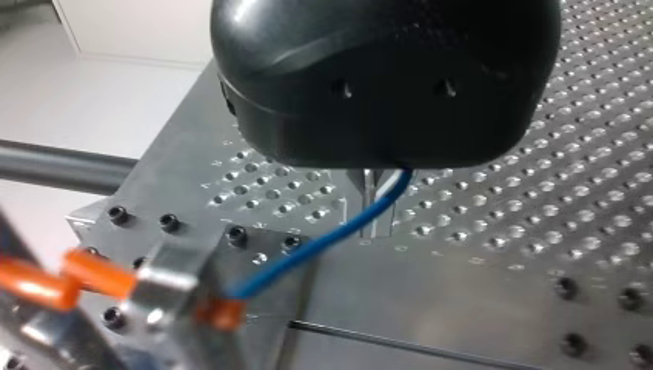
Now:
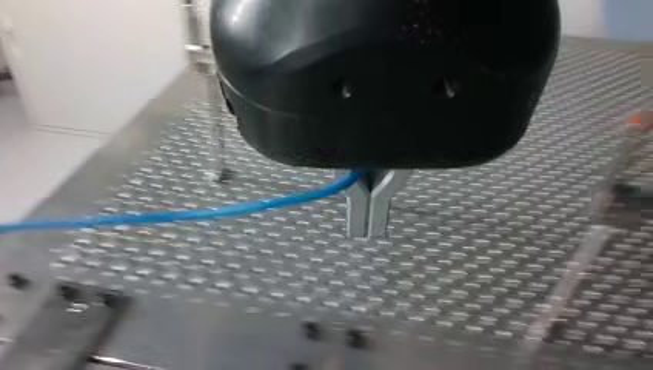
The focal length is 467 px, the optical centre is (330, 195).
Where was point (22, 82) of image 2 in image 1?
[61, 9]
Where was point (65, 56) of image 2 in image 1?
out of view
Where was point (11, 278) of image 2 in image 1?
[163, 221]
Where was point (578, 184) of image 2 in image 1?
out of view
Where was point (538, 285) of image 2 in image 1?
out of view
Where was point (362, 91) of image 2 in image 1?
on the gripper
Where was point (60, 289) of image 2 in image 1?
[230, 234]
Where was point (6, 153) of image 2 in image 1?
[55, 84]
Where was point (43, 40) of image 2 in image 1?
out of view
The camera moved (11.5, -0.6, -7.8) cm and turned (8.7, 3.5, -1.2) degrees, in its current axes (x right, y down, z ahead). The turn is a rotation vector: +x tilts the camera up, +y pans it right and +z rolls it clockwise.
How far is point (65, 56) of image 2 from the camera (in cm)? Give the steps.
In image 1: out of view, so can't triangulate
Depth ~ 154.6 cm
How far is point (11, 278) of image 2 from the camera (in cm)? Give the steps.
In image 1: (163, 221)
Lens distortion: small
With the camera's turn undone = (163, 221) rotated by (-8.7, -3.5, 1.2) degrees = (125, 291)
Disparity in x = 125 - 11 = 114 px
Pixels from centre = 125 - 330 = -205 px
Depth = (focal length * move right - pixels from centre * move ahead) / disparity = (467 * 11.5 - (-205) * (-7.8)) / 114 = (5370.5 - 1599) / 114 = 3771.5 / 114 = 33.1 cm
